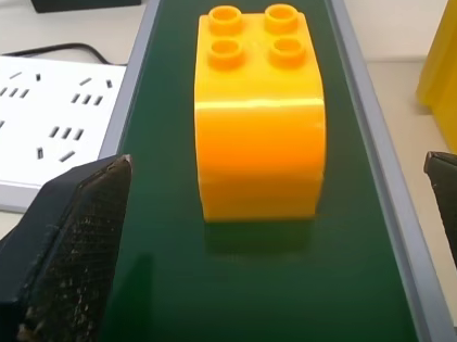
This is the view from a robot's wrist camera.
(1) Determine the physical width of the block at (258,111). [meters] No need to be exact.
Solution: 0.03m
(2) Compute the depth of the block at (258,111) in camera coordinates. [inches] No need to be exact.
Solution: 4in
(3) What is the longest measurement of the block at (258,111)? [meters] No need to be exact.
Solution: 0.06m
